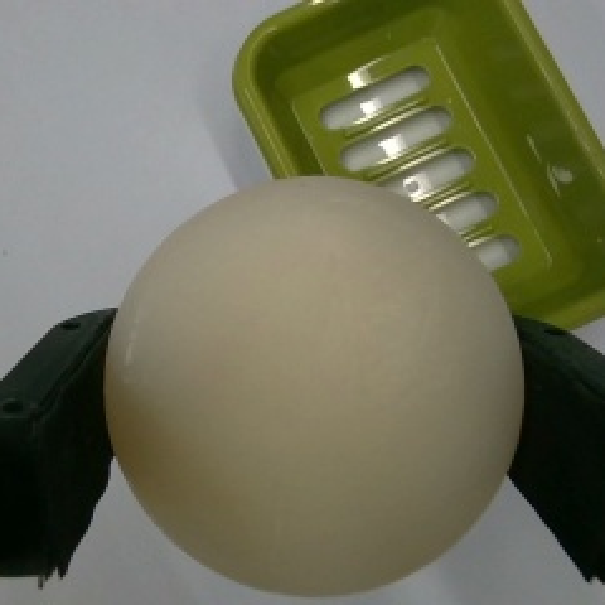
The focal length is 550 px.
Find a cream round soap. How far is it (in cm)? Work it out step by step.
Location: (313, 374)
Edge pixels: (107, 385), (520, 385)
Size in pixels = 520 - 107 = 413 px
Physical size: about 6.1 cm
Depth = focal length * physical size / size in pixels = 550 * 6.1 / 413 = 8.1 cm
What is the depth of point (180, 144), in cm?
21.2
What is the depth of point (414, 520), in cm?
7.6
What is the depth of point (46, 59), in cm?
22.2
